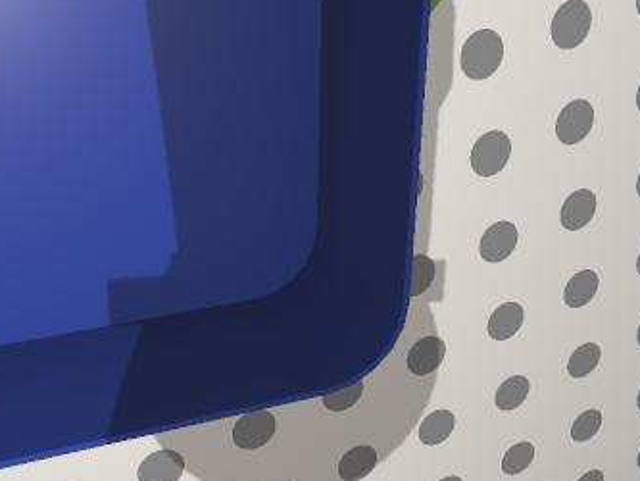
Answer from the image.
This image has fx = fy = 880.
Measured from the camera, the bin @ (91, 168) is 374 mm away.
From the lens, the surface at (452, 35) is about 427 mm away.
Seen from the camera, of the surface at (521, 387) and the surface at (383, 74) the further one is the surface at (521, 387).
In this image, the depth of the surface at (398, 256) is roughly 358 mm.
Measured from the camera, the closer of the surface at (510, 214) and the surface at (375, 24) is the surface at (375, 24).
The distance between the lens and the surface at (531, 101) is 462 mm.
